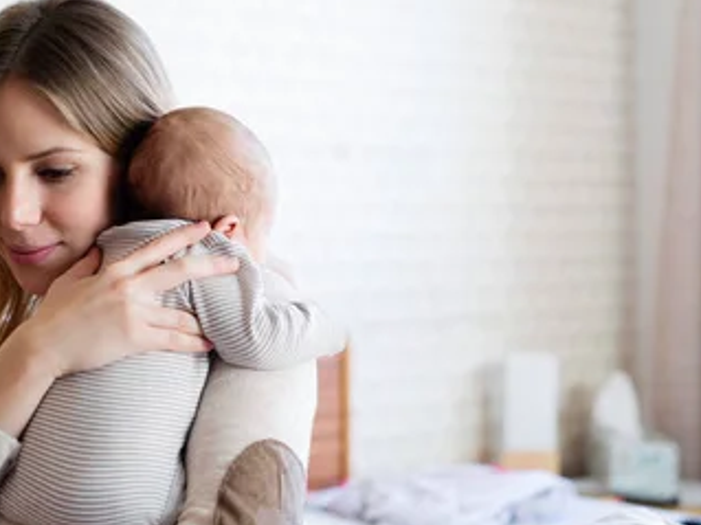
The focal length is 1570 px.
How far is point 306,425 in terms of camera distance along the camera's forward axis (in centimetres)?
136

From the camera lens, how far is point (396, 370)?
3606mm

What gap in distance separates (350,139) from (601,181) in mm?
868

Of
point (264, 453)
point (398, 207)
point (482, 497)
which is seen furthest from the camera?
point (398, 207)

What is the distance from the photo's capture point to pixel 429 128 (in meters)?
3.66

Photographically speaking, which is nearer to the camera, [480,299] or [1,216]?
[1,216]

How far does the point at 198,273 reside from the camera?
4.43ft

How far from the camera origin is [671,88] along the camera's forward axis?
3960mm

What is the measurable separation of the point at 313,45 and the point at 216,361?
214 cm

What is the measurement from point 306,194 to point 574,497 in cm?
86

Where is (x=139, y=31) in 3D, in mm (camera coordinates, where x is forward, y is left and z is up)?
(1498, 202, 221)

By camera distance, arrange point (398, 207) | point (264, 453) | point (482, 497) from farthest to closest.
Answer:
1. point (398, 207)
2. point (482, 497)
3. point (264, 453)

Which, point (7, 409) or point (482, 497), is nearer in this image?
point (7, 409)

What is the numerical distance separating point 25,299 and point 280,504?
45 centimetres

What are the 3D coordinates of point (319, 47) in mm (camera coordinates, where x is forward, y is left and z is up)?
(3433, 67, 470)

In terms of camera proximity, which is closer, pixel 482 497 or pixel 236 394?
pixel 236 394

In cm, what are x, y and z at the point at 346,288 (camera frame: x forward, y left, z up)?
(348, 1, -6)

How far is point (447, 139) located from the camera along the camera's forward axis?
3.71m

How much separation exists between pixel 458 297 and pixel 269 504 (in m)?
2.51

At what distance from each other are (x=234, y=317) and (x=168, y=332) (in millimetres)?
57

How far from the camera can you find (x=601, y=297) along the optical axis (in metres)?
4.10

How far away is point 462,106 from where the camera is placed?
3736mm

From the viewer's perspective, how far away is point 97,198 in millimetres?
1446
